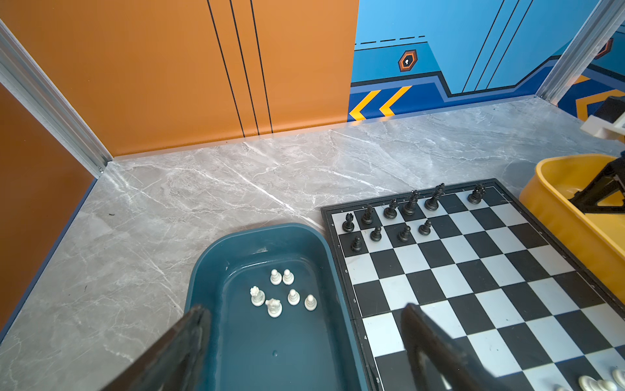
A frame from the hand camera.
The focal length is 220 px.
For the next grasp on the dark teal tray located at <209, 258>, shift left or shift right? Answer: The dark teal tray located at <209, 258> is positioned to the gripper's left.
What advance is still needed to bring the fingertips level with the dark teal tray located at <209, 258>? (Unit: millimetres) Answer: In the gripper's forward direction, the gap from the tips to the dark teal tray located at <209, 258> measures 149 mm.
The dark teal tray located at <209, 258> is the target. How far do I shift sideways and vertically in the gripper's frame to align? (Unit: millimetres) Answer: To line the gripper up with the dark teal tray located at <209, 258> in its own frame, it should move 116 mm to the left and 103 mm down.
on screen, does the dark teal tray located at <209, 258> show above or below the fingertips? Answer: In the image, the dark teal tray located at <209, 258> is above the fingertips.
